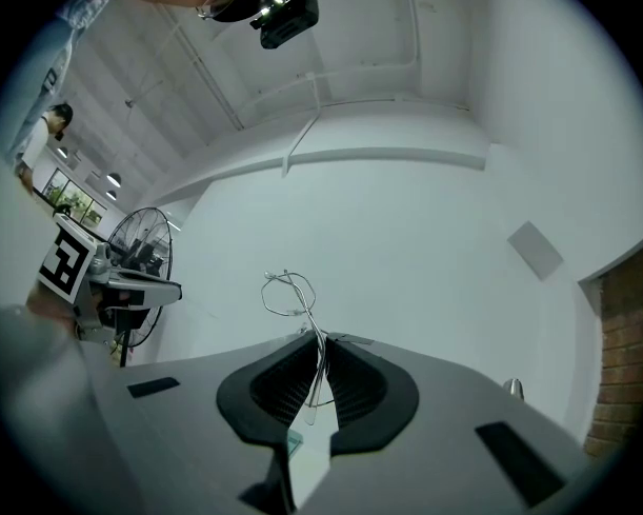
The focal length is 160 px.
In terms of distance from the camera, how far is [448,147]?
24.50 inches

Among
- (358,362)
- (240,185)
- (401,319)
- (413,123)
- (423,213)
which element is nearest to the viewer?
(358,362)

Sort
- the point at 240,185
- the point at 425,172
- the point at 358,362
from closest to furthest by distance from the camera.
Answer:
the point at 358,362 < the point at 425,172 < the point at 240,185

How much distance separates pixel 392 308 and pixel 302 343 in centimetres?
45.4

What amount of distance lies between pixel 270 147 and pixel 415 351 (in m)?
1.56

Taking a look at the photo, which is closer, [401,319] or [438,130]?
[401,319]

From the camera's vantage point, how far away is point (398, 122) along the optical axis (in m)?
0.84

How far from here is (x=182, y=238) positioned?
41.37 inches

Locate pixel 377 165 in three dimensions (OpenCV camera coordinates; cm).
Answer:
(30.4, -50.0, 76.9)

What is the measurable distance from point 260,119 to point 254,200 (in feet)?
5.89

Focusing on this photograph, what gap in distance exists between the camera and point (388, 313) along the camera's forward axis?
0.46 meters

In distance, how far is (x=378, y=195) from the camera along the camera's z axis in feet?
2.21

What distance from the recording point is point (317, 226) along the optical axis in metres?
0.69

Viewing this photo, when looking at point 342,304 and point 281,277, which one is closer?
point 342,304

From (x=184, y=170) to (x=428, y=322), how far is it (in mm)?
3507

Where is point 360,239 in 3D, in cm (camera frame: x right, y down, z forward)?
(15.1, -6.9, 60.2)

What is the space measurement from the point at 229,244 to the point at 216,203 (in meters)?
0.55

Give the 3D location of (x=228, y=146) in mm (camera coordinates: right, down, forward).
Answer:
(-1176, -1392, 1604)

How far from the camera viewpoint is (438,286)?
1.462 feet

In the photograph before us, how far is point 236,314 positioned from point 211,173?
5.092 feet

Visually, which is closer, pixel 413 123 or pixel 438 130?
pixel 438 130

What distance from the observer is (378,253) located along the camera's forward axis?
558 millimetres

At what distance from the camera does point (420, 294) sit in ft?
1.49
